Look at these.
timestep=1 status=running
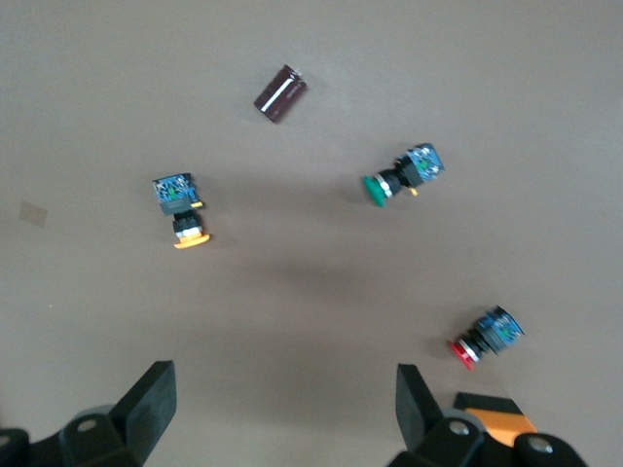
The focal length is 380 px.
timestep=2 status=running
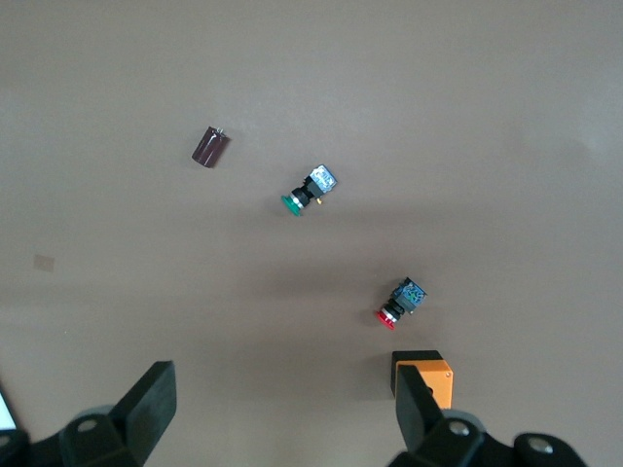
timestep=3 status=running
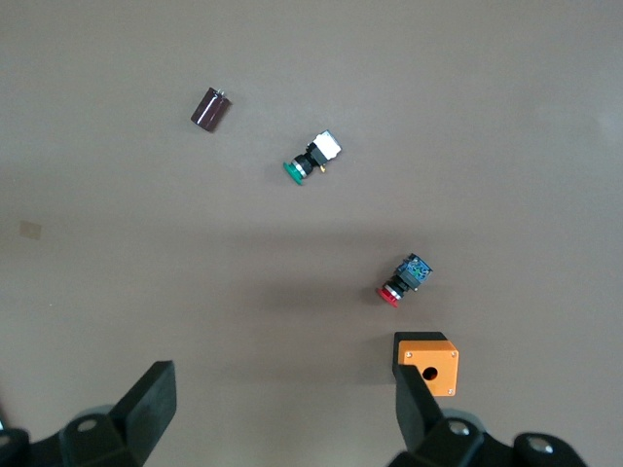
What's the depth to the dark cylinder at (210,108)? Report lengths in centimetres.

49.7 centimeters.

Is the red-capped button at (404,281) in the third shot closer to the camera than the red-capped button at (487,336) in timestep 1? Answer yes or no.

No.

